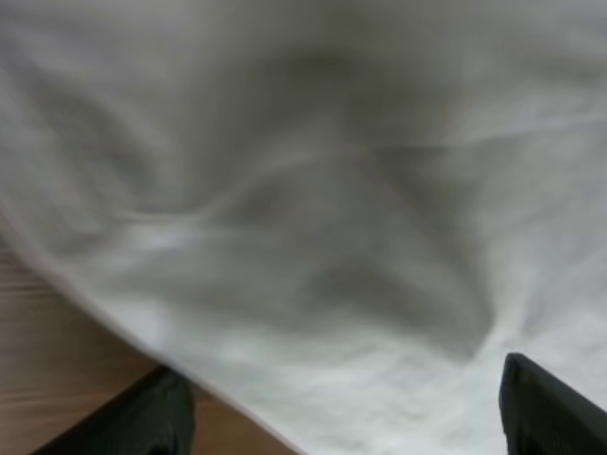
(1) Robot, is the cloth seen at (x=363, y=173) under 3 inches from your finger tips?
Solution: yep
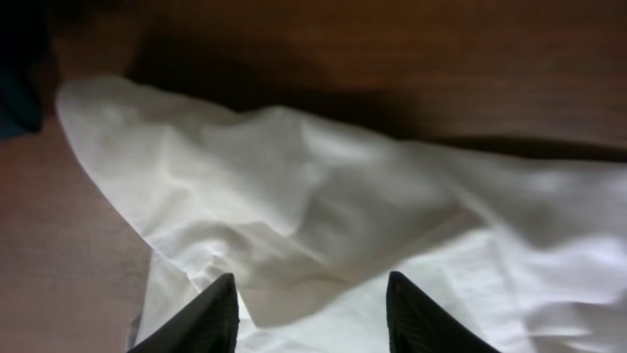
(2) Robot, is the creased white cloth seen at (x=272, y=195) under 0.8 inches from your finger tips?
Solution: nope
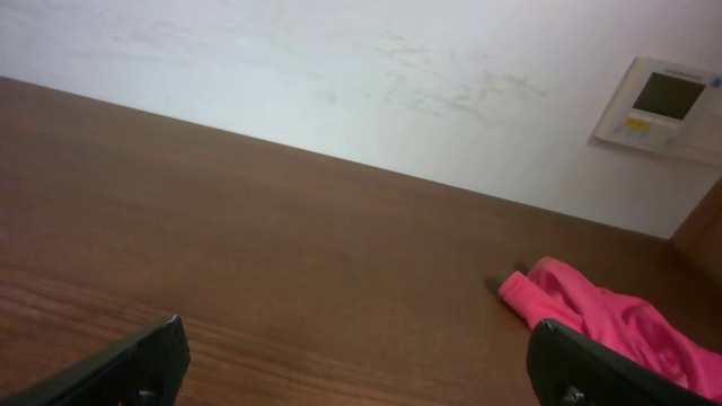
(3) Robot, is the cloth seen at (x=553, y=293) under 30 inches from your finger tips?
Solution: yep
